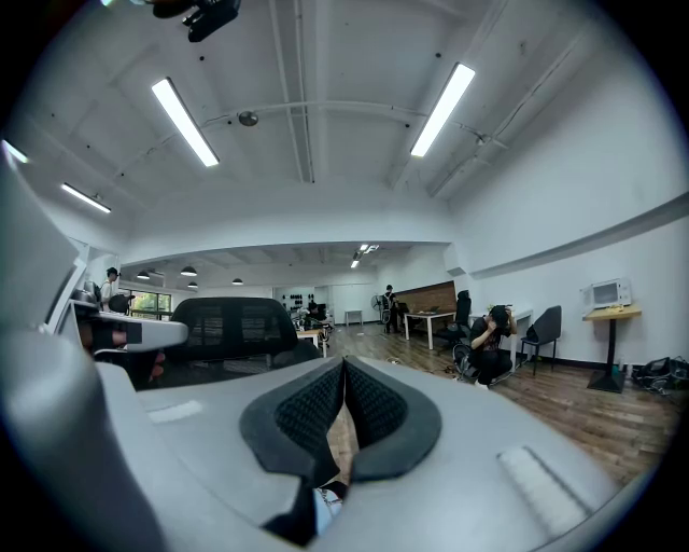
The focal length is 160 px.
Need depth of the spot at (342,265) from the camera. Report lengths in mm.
5725 millimeters
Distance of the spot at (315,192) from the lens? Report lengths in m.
2.838 meters
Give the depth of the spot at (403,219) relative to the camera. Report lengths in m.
2.905 meters
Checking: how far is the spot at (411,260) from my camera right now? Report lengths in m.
4.944 meters
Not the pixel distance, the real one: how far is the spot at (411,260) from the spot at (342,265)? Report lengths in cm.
233.5 centimeters
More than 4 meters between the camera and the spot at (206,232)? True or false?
False
